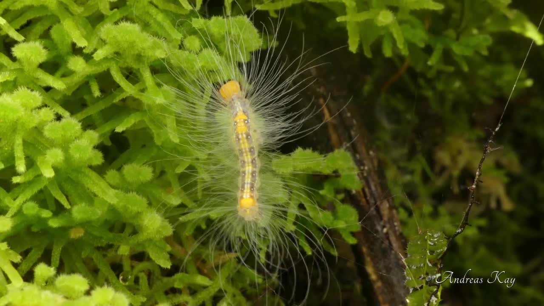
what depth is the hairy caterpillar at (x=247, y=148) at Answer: Roughly 9.7 cm from the viewpoint.
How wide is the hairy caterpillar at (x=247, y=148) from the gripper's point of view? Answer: Best guess: 2.1 cm.
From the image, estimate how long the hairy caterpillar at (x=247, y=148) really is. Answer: 4.6 cm, roughly.
